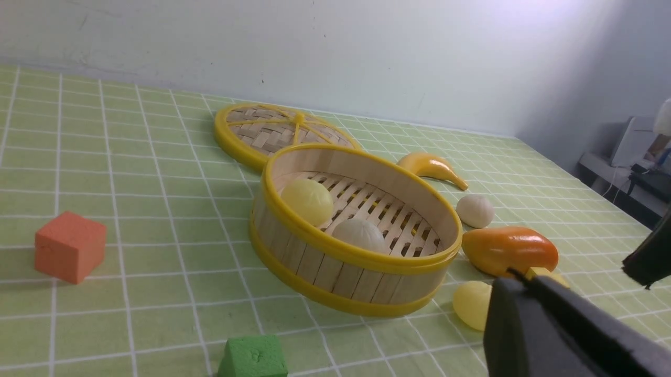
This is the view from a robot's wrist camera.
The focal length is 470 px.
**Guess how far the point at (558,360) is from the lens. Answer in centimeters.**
8.4 cm

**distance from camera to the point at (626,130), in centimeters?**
132.7 cm

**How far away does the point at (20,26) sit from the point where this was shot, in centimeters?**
61.2 cm

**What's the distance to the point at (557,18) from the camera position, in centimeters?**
101.0 cm

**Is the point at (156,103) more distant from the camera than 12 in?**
yes

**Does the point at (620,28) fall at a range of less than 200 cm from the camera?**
yes

